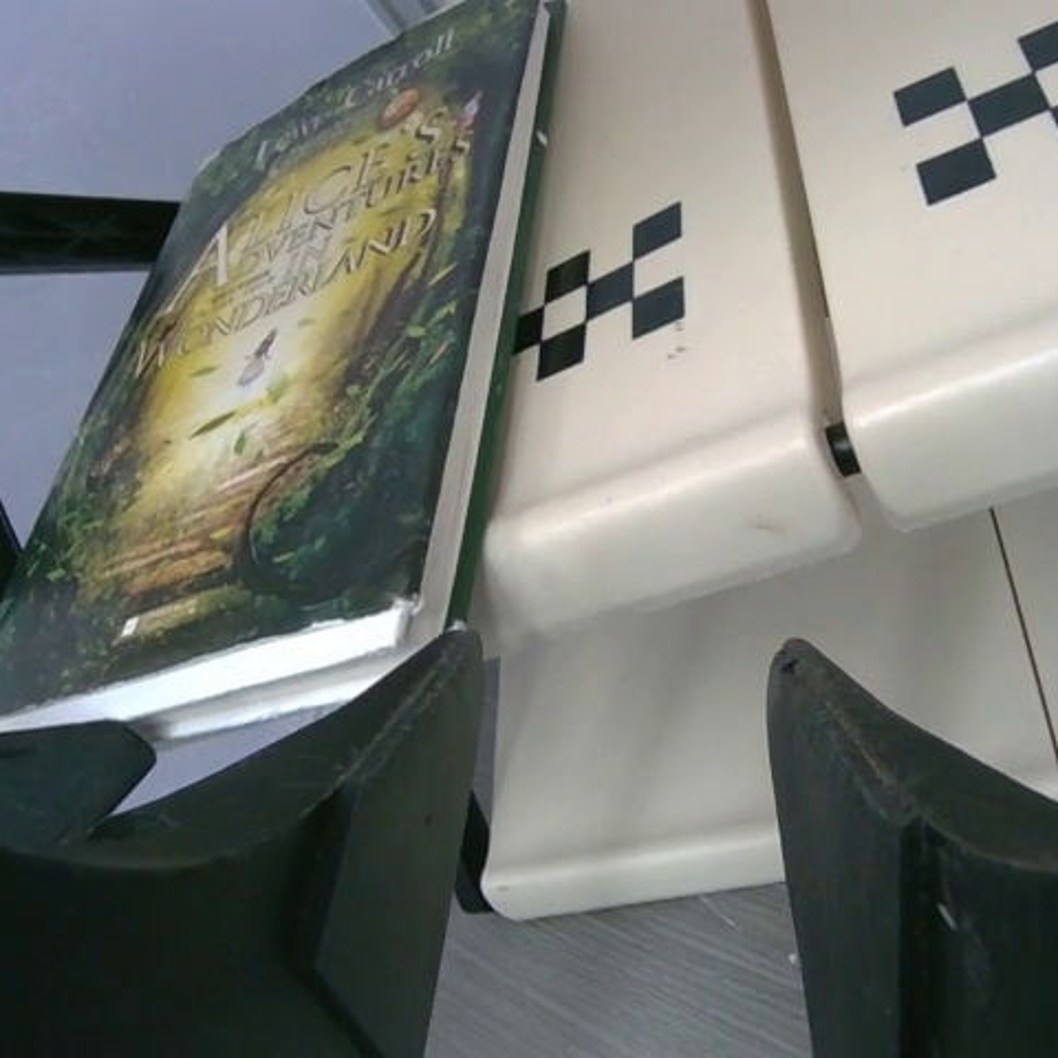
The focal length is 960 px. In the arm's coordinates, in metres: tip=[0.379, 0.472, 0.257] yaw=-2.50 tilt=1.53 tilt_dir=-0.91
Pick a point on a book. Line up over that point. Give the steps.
Book: at (256, 530)
Going straight down, the gripper lands at: (630, 666)
Error right in the picture ~ -0.076 m
Error up in the picture ~ 0.043 m
Picture right, in the arm's axes = (cos(yaw), sin(yaw)) = (cos(-2.50), sin(-2.50)) = (-0.801, -0.598)
Picture up, in the arm's axes = (-sin(yaw), cos(yaw)) = (0.598, -0.801)
Move = error right * picture right + error up * picture up = -0.076 * (-0.801, -0.598) + 0.043 * (0.598, -0.801) = (0.087, 0.011) m
New position = tip + move = (0.379, 0.472) + (0.087, 0.011) = (0.466, 0.483) m
Length of the move = sqrt(0.087**2 + 0.011**2) = 0.088 m
Lined up before the move (within 0.02 m)? 0.088 >= 0.02, so no
